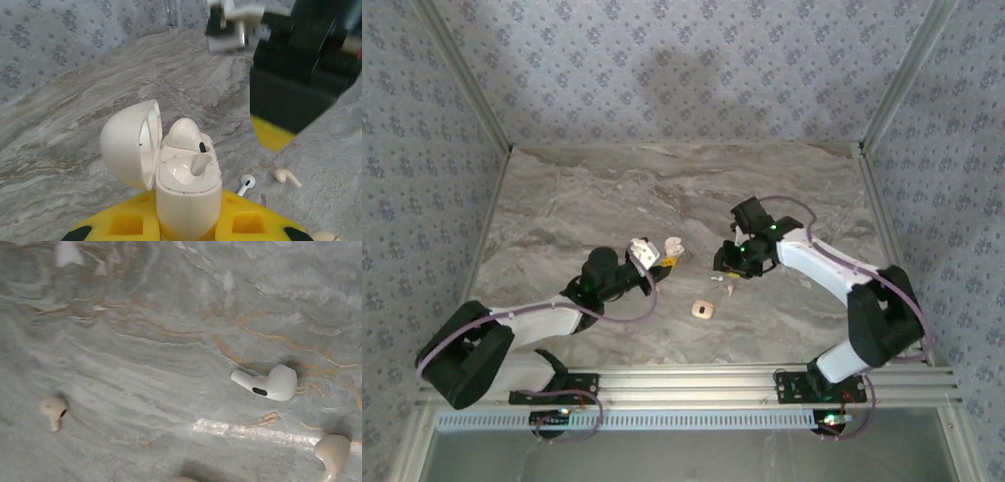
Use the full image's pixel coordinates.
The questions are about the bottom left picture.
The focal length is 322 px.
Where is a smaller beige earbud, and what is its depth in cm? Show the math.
Position in the image: (54, 410)
Endpoints: (46, 416), (66, 404)
Size in the image = √((66 - 46)² + (416 - 404)²) = 23 px
Actual size ≈ 1.6 cm
Depth = focal length · actual size / size in the image = 322 · 1.6 / 23 = 22.4 cm
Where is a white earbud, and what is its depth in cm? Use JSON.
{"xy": [266, 382], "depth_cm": 14.7}
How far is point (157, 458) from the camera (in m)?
0.210
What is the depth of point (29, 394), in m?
0.252
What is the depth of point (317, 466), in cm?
16.1
